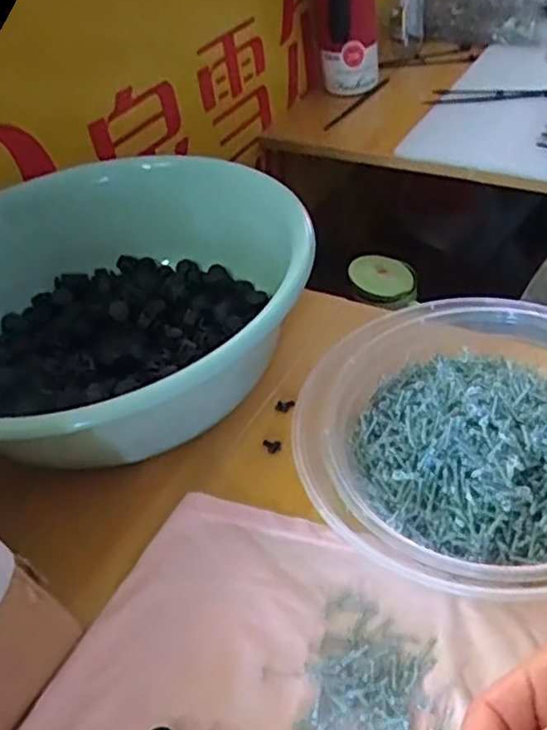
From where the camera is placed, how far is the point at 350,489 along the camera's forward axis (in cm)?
36.7

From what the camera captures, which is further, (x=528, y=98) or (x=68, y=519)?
(x=528, y=98)

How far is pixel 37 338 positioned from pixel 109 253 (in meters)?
0.112

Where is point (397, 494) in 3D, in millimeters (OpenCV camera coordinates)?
(71, 74, 367)

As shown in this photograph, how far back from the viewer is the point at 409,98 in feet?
3.239

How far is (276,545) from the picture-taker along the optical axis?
0.384 metres

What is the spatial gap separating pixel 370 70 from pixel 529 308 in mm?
613

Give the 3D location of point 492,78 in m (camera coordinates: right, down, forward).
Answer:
(0.328, -0.427, 0.978)

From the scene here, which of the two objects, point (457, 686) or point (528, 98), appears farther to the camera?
point (528, 98)

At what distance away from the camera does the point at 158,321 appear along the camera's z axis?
1.683 feet

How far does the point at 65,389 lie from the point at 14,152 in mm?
258

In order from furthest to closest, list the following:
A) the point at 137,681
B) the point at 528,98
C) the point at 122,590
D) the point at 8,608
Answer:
the point at 528,98 > the point at 122,590 > the point at 137,681 > the point at 8,608

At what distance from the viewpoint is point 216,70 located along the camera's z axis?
31.08 inches

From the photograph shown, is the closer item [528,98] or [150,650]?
[150,650]

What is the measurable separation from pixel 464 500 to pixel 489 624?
6.6cm

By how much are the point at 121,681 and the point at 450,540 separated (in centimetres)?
18.7

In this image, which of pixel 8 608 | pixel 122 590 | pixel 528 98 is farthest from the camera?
pixel 528 98

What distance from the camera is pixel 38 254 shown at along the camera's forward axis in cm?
56.5

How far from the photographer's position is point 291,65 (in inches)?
36.17

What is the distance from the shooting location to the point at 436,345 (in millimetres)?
458

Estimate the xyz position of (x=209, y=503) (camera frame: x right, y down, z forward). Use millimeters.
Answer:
(-39, 86, 409)

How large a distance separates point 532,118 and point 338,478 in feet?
2.053

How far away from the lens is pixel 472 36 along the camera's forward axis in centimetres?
101.5
